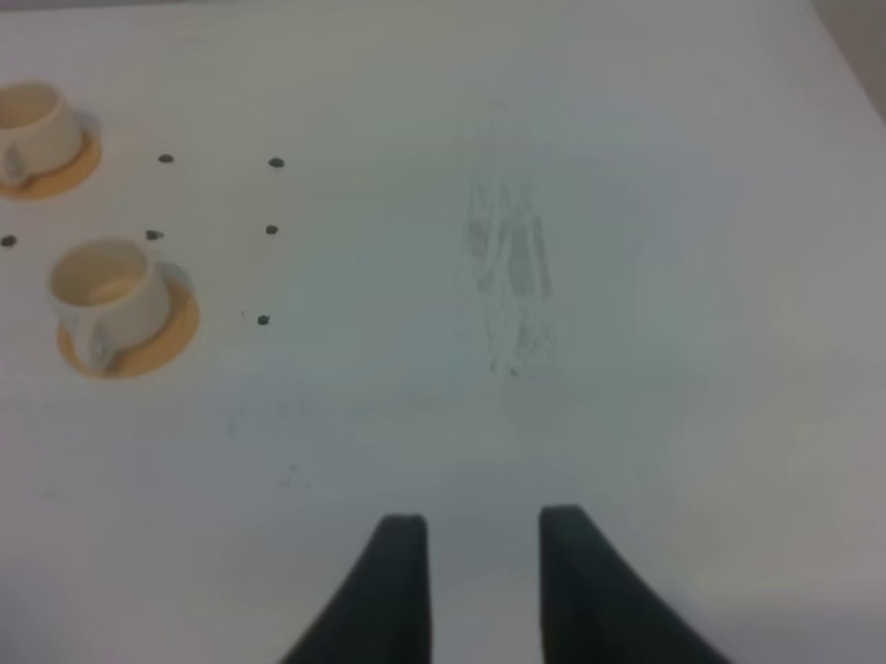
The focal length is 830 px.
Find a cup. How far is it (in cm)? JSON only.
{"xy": [108, 293], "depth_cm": 45.9}
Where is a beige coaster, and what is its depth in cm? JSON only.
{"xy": [158, 352], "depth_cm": 44.6}
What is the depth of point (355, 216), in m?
0.52
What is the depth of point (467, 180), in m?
0.53
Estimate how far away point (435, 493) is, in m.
0.39
